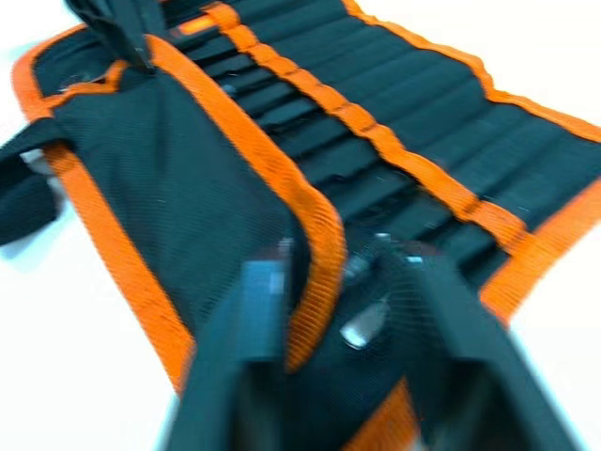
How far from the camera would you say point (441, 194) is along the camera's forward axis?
0.383ft

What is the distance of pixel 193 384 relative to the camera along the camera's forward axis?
57 millimetres

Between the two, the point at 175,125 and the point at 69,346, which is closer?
the point at 69,346

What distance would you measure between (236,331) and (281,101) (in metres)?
0.107

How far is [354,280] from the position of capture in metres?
0.100

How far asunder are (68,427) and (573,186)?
0.570 ft

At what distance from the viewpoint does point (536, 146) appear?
0.145 meters

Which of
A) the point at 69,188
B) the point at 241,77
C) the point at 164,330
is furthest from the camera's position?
the point at 241,77

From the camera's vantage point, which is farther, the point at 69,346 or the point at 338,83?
the point at 338,83

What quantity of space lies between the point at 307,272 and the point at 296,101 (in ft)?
0.244

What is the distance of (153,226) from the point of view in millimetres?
110

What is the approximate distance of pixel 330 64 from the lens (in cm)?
15.5

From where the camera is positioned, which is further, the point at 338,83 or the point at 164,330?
the point at 338,83

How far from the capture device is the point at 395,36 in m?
0.181

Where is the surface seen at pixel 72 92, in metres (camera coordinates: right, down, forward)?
(-0.088, -0.051, 0.141)

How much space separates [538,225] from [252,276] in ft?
0.339

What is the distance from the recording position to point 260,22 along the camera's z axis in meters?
0.188

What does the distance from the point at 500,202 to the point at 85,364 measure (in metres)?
0.141

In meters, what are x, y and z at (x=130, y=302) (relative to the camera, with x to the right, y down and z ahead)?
(-0.047, 0.022, 0.103)

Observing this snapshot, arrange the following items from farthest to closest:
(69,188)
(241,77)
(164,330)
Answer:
(241,77)
(69,188)
(164,330)

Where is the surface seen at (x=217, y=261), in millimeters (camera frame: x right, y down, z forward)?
(-23, 11, 101)

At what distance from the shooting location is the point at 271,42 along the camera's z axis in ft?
0.536

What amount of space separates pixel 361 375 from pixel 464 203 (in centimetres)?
6.2
